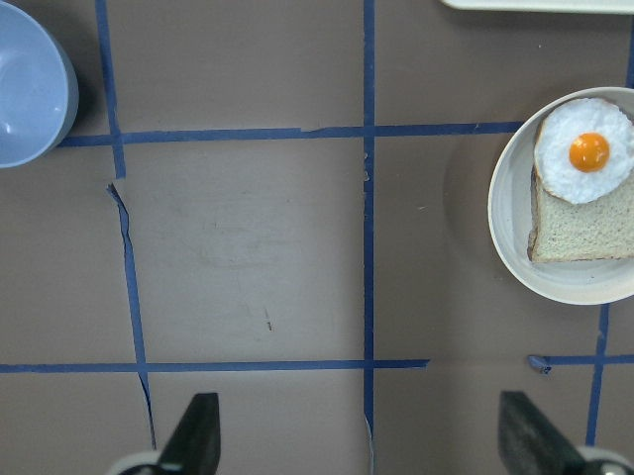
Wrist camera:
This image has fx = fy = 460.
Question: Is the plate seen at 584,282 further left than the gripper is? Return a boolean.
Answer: False

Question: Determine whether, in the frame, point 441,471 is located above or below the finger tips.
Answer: Below

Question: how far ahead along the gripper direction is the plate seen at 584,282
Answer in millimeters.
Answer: 294

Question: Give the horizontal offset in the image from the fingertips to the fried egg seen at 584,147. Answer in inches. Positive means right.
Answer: 8.7

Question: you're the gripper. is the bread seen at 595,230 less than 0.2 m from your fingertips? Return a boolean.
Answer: False

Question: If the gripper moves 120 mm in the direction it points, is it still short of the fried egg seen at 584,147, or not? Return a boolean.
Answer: True

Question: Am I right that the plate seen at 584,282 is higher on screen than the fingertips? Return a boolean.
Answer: True

